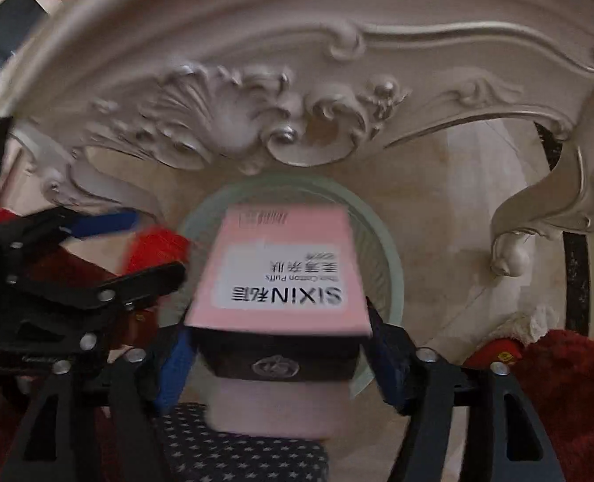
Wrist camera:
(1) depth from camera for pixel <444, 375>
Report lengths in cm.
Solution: The camera is 6.4 cm from pixel <444, 375>.
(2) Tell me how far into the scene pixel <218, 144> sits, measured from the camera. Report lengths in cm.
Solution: Its depth is about 19.7 cm.
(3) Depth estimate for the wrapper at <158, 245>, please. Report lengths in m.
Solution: 0.171 m.
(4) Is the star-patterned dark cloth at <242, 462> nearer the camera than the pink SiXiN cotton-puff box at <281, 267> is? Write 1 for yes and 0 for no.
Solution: 0
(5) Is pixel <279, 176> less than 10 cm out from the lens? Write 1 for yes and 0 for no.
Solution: 0
